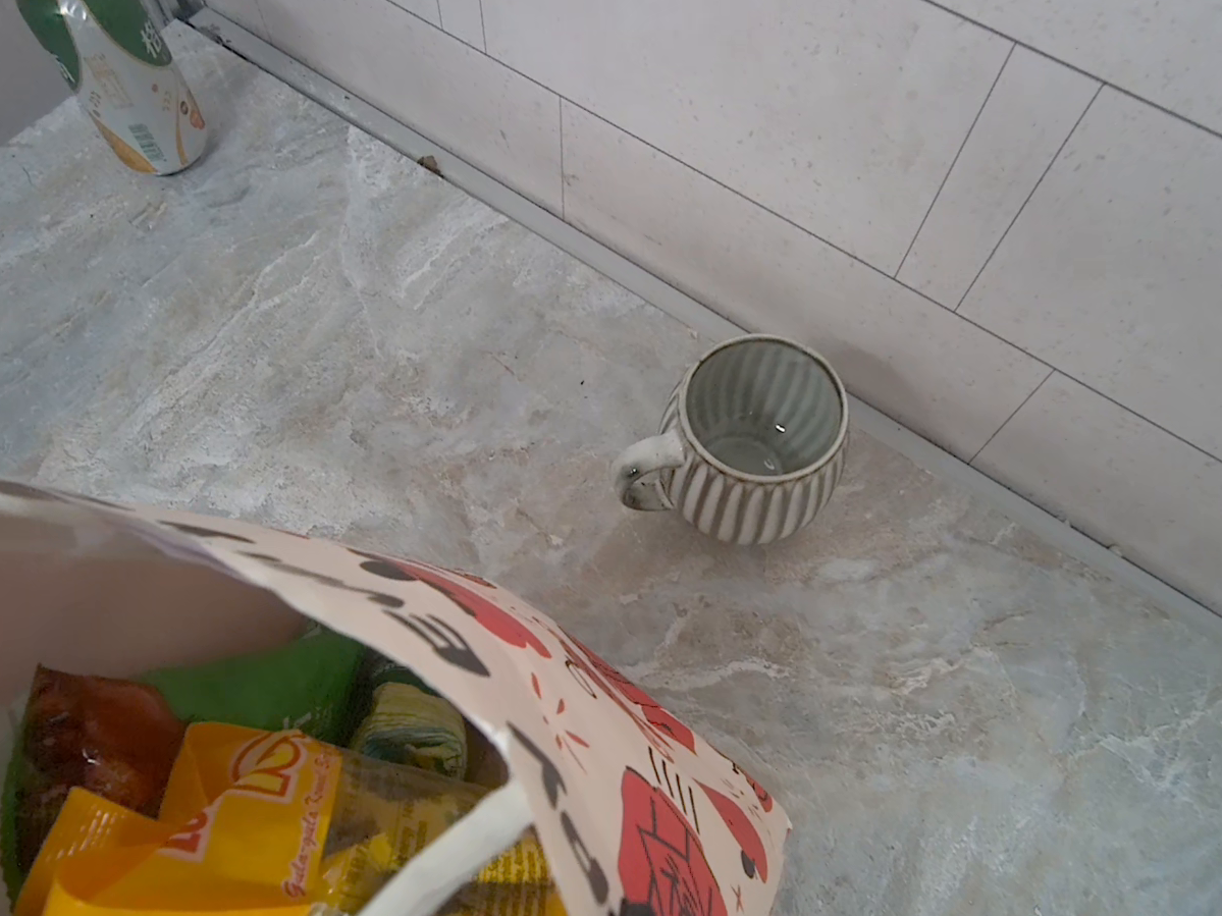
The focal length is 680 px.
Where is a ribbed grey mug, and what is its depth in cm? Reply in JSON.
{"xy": [741, 401], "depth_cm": 39.7}
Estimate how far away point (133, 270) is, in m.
0.468
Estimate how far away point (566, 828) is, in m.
0.092
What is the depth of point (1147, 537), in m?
0.412
